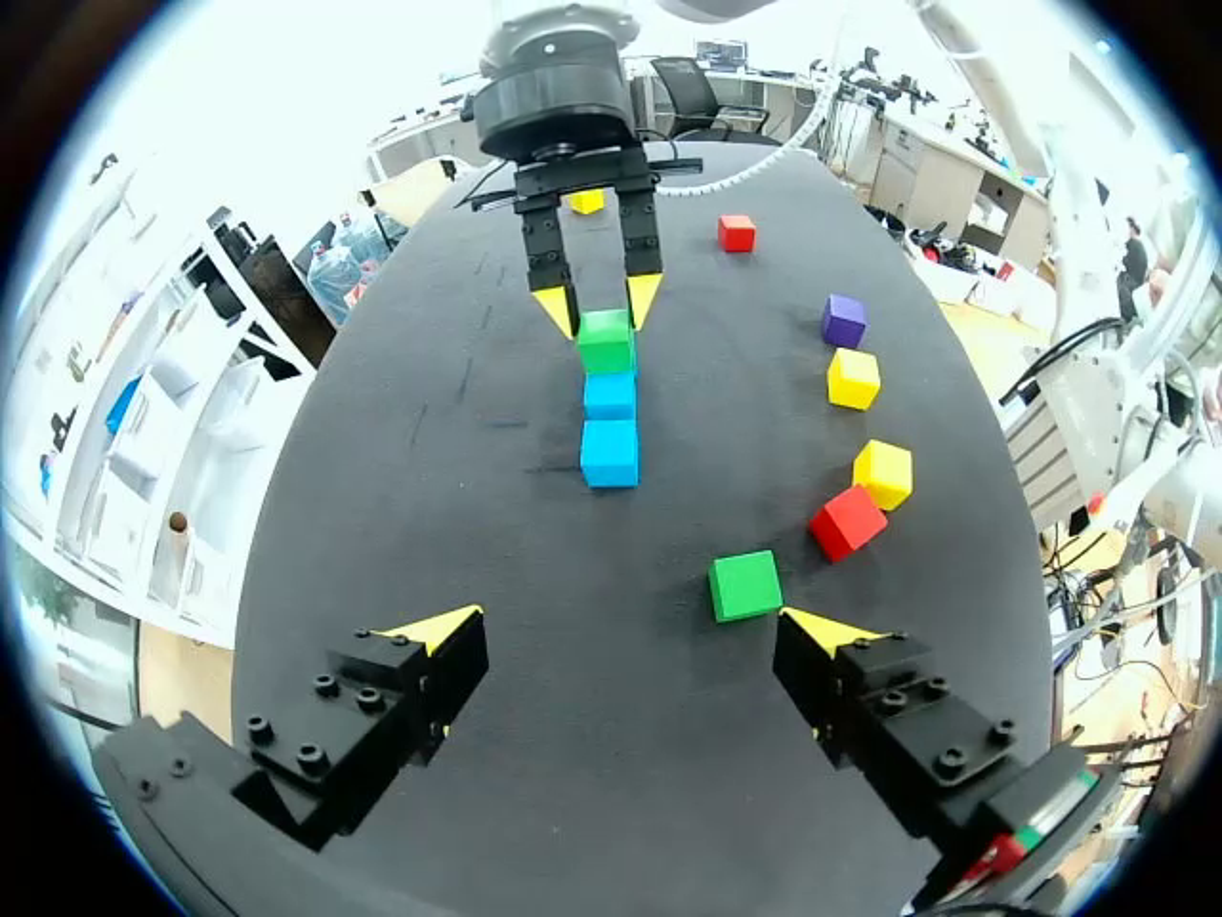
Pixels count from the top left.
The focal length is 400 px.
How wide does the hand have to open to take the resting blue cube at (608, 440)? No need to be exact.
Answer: 0.03 m
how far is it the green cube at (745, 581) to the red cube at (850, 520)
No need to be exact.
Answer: 0.07 m
